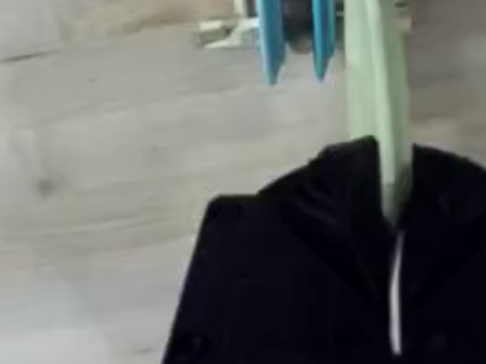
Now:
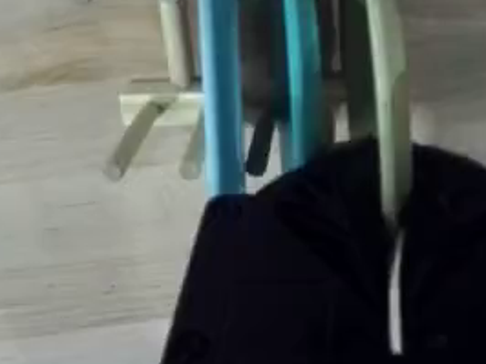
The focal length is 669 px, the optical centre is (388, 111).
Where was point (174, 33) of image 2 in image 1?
out of view
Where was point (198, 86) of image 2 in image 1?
[254, 18]
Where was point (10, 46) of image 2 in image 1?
[127, 0]
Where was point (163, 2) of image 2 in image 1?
out of view
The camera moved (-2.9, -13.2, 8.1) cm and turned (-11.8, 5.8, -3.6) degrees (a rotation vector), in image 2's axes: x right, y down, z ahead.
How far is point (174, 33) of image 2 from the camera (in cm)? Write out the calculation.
In image 1: out of view, so can't triangulate
Depth ≈ 28.2 cm
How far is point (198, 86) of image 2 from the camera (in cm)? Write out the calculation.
In image 1: (254, 18)
Lens distortion: small
Without the rotation = (254, 18) rotated by (11.8, -5.8, 3.6) degrees = (183, -145)
Shift in y = -145 - 86 = -231 px
Pixels from centre = -145 - 111 = -256 px
Depth = (focal length * move down - pixels from centre * move ahead) / shift = (669 * (-13.2) - (-256) * 8.1) / (-231) = (-8830.8 - (-2073.6)) / (-231) = -6757.2 / (-231) = 29.3 cm
